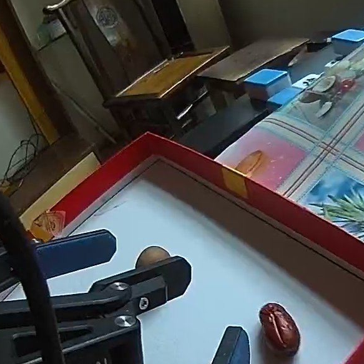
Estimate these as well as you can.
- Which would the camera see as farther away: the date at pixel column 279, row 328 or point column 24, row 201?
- Point column 24, row 201
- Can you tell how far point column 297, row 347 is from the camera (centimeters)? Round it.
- Approximately 16 cm
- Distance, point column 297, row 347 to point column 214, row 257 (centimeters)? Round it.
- Approximately 9 cm
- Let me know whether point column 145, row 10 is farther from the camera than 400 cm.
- No
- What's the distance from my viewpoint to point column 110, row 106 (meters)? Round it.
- Approximately 1.64 m
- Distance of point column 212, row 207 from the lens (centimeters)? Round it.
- Approximately 28 cm
